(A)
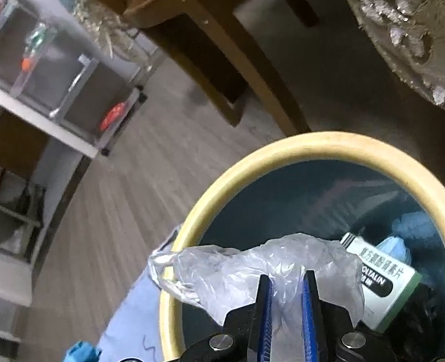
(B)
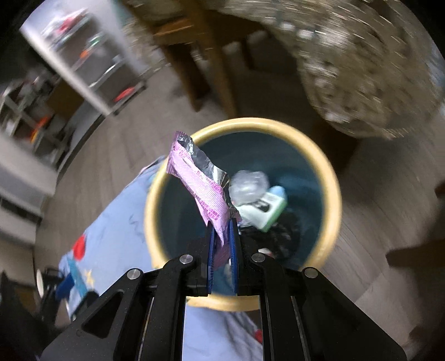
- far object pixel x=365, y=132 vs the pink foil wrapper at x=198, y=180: pixel x=365, y=132
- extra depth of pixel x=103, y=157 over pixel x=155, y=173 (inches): 21.9
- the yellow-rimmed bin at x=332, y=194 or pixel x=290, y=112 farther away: pixel x=290, y=112
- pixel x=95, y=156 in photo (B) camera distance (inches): 37.6
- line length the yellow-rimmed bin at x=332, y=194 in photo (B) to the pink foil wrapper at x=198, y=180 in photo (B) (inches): 5.8
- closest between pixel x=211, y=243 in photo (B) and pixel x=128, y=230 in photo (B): pixel x=211, y=243 in photo (B)
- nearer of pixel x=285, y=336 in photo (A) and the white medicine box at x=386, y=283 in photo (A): pixel x=285, y=336 in photo (A)
